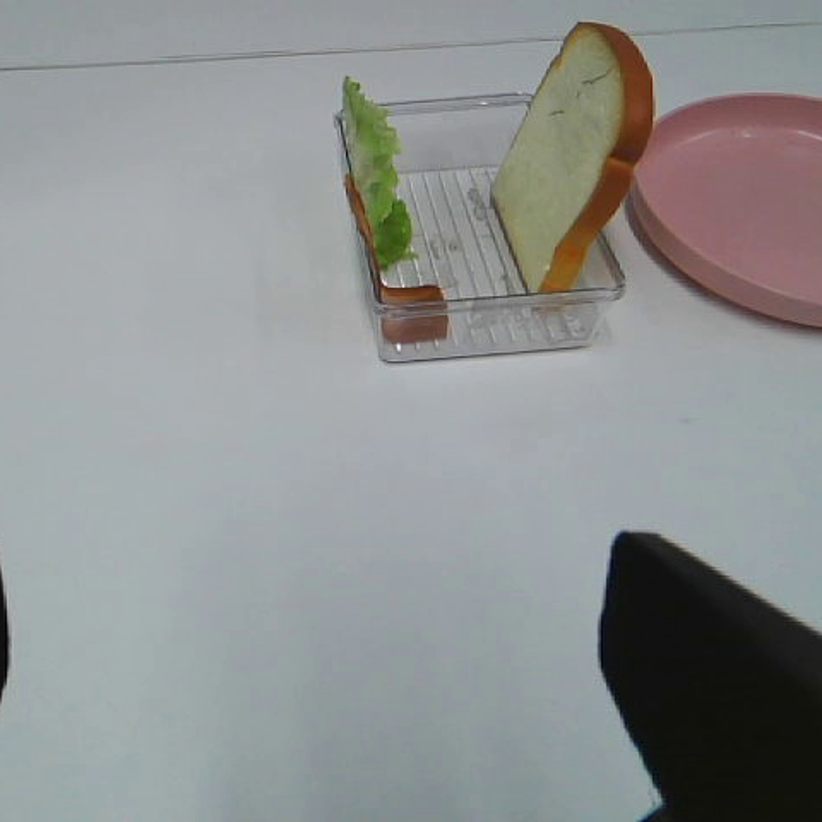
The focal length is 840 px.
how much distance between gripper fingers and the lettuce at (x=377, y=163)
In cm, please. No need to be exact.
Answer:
39 centimeters.
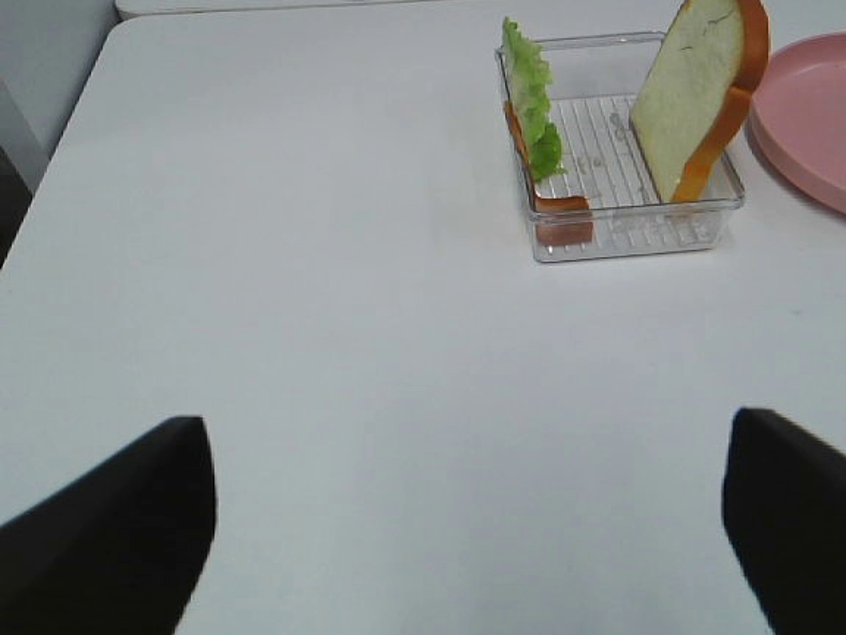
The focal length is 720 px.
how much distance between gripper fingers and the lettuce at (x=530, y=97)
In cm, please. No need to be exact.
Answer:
39 centimeters.
